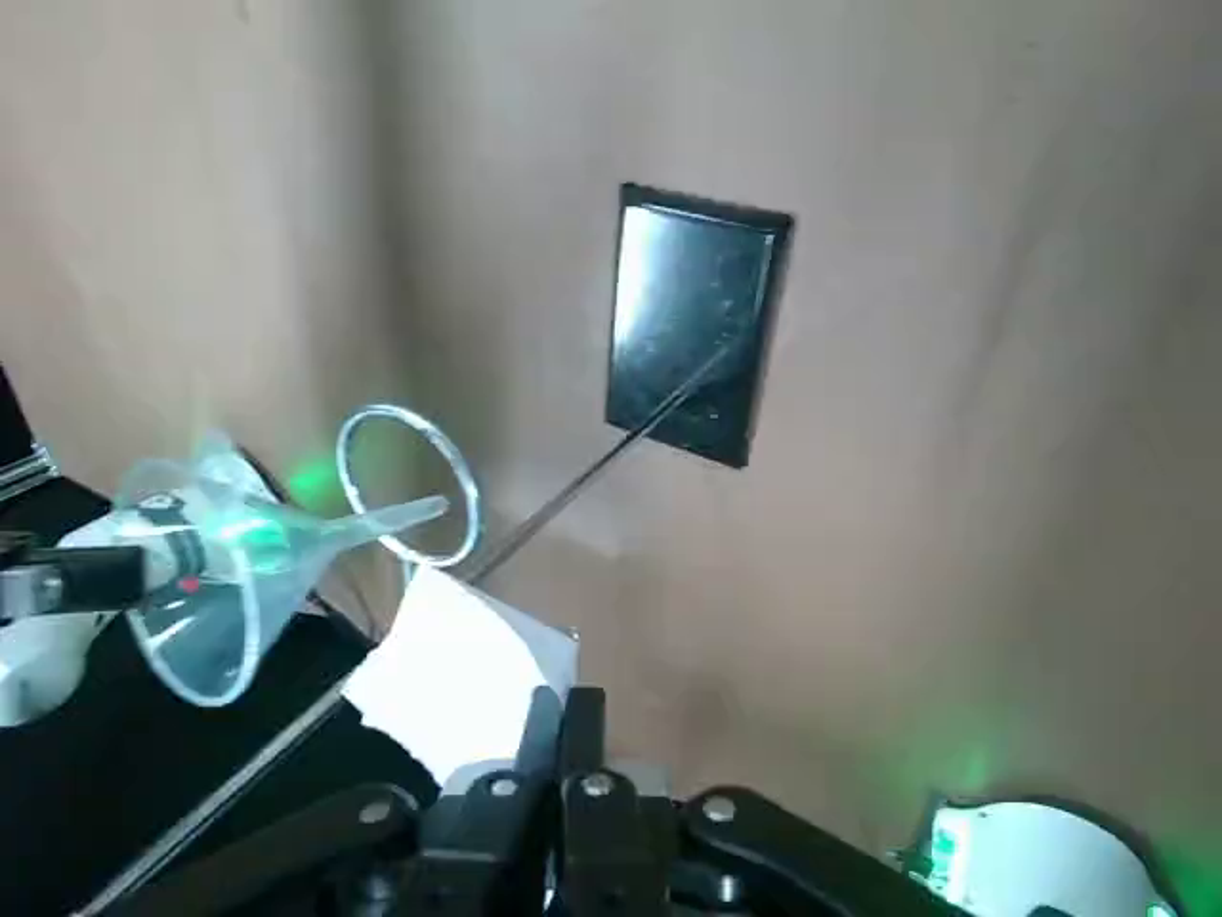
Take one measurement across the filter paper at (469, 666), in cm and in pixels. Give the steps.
Physical span ≈ 4.0 cm
Edge pixels: (415, 757), (505, 607)
Span in pixels = √((505 − 415)² + (757 − 607)²) = 175 px
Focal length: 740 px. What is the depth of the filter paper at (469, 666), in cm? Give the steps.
Distance from the camera = focal length × physical span / span in pixels = 740 × 4.0 / 175 = 16.9 cm
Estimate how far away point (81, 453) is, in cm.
131.0
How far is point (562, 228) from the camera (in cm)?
60.7
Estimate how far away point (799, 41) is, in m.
0.461
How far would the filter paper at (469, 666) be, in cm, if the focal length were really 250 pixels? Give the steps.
Distance from the camera = focal length × physical span / span in pixels = 250 × 4.0 / 175 = 5.7 cm
